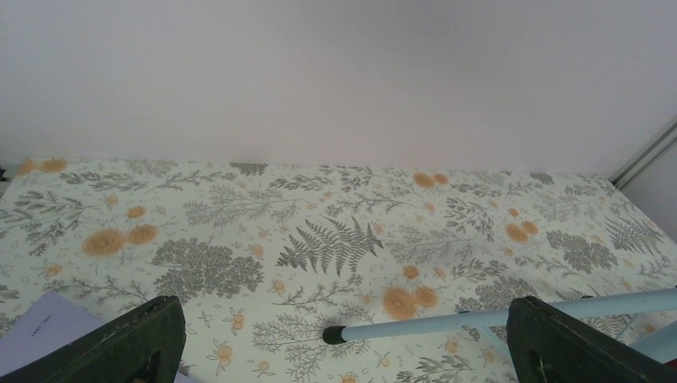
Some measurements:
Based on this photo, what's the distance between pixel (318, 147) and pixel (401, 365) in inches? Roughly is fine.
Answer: about 13 inches
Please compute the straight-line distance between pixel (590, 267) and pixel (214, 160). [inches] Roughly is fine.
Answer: about 25 inches
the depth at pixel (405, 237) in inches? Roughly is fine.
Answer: about 21 inches
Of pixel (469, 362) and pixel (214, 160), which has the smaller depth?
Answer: pixel (469, 362)
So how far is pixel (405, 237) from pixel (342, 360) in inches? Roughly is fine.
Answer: about 8 inches
